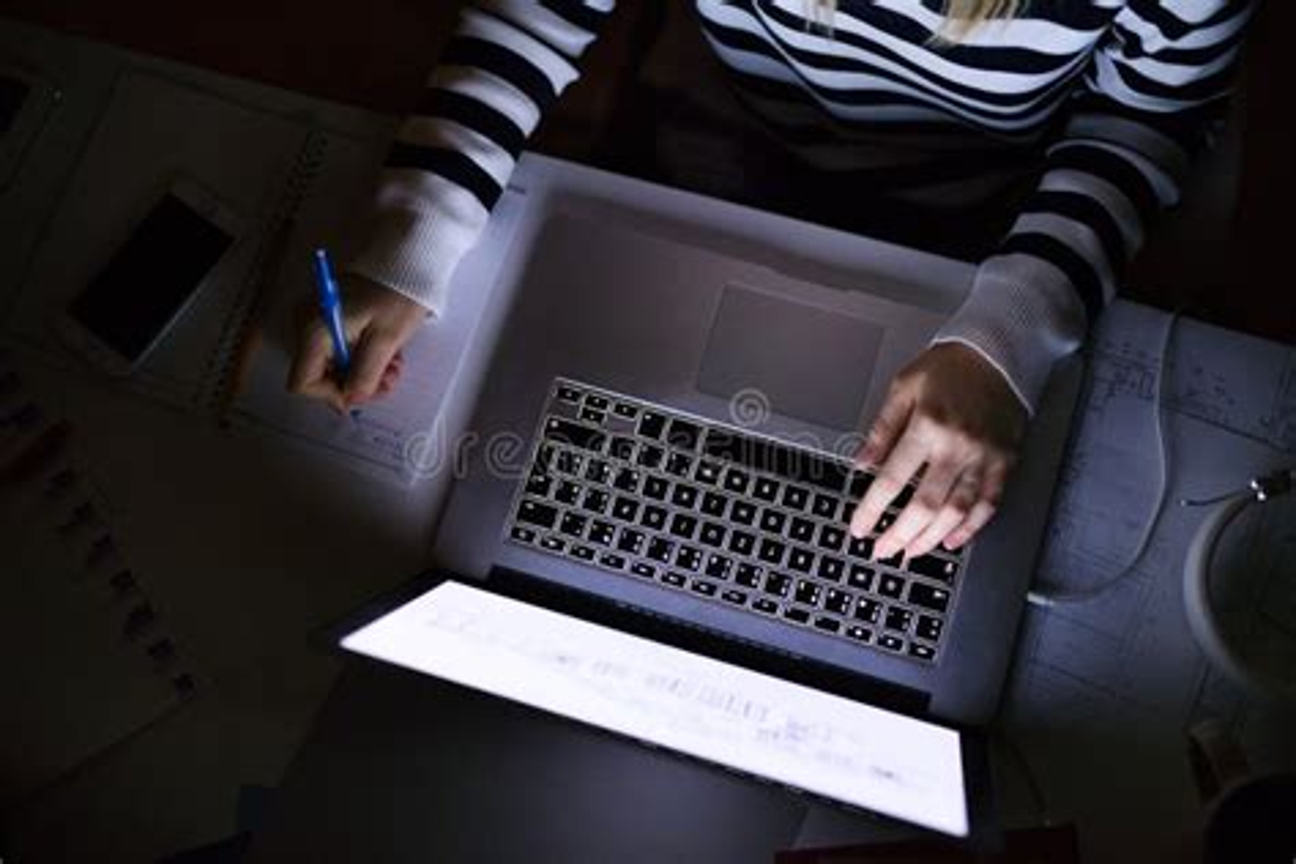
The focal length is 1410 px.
Verify: width of the smartphone seen at (151, 277) > 4 cm? Return a boolean.

True

What's the depth of the laptop keyboard seen at (725, 523) in this frame?

The camera sees the laptop keyboard seen at (725, 523) at a depth of 83.2 cm.

Of the laptop keyboard seen at (725, 523) and the smartphone seen at (151, 277), name the bigger one.

Between the smartphone seen at (151, 277) and the laptop keyboard seen at (725, 523), the bigger item is the laptop keyboard.

How far is the smartphone seen at (151, 277) from me, looking through this camera?

The smartphone seen at (151, 277) lies at roughly 93.6 cm from the camera.

